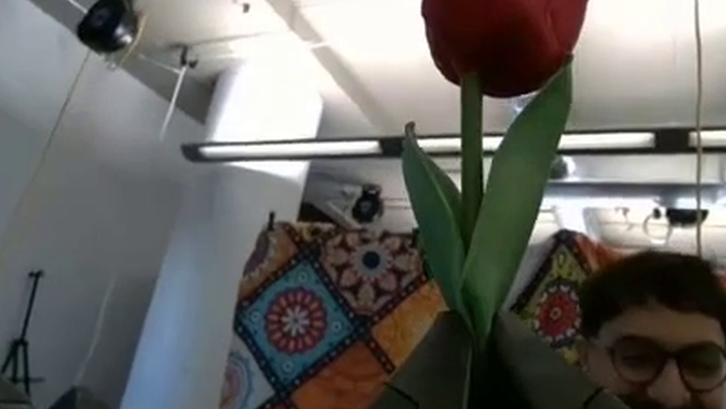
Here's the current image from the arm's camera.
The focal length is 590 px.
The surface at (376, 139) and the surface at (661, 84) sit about 162 centimeters from each other.
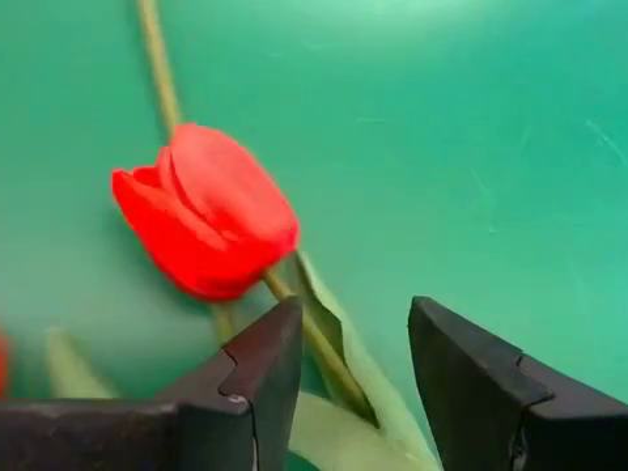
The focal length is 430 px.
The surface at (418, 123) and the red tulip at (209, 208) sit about 10 centimeters from each other.
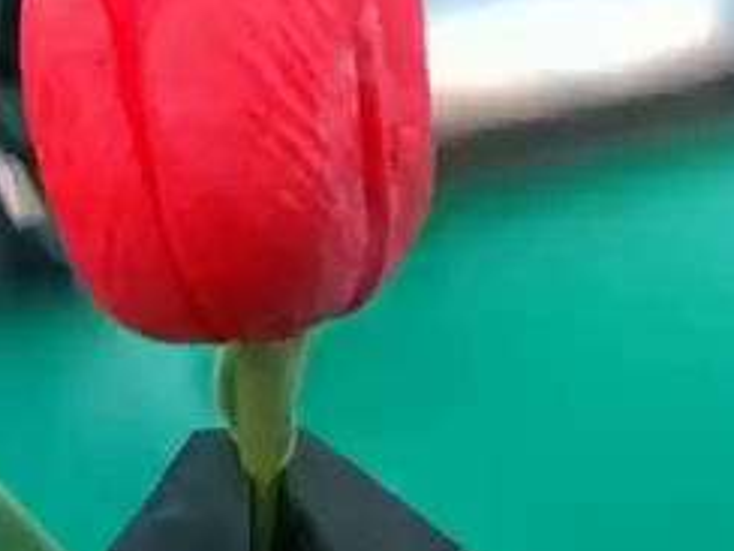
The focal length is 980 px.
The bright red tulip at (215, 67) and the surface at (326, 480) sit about 4 centimeters from each other.
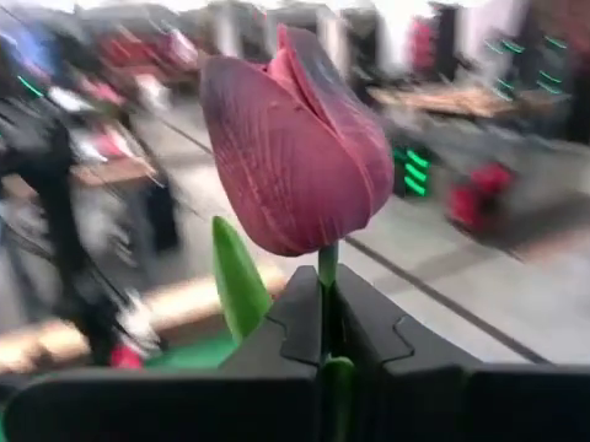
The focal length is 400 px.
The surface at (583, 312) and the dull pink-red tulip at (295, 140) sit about 254 centimeters from each other.
